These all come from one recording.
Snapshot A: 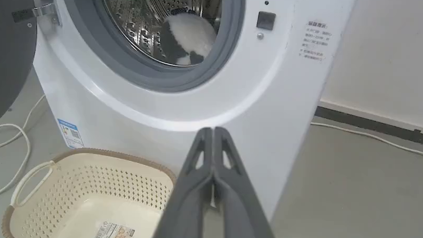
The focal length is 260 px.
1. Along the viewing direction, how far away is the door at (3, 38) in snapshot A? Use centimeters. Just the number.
42.2
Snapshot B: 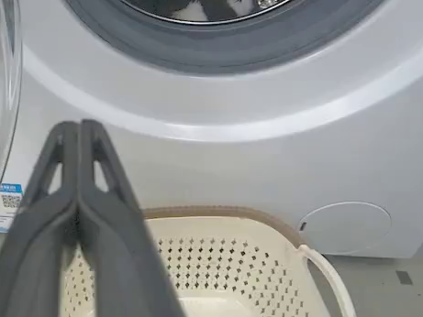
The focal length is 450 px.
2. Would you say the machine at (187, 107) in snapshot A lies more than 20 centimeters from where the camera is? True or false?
True
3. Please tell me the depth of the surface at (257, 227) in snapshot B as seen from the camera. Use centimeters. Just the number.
57.7
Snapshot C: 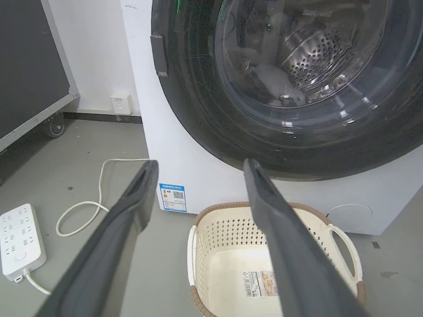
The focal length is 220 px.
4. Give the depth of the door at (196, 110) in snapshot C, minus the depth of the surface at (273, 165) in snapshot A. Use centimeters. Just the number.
-7.2
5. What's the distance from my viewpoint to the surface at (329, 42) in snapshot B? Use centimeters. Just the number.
47.8
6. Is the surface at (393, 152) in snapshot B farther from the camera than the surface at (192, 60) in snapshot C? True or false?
True
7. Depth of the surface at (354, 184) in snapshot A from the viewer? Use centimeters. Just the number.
74.4
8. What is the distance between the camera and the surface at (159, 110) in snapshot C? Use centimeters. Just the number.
43.5
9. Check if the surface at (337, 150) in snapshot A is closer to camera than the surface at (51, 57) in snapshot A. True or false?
False
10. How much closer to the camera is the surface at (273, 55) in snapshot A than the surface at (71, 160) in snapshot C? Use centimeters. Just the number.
52.3
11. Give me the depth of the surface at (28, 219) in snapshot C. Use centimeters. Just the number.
62.1
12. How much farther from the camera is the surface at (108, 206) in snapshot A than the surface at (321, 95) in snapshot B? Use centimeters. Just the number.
12.3
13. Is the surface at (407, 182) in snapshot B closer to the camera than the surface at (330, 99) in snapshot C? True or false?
False
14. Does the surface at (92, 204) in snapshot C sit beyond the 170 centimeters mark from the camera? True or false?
False
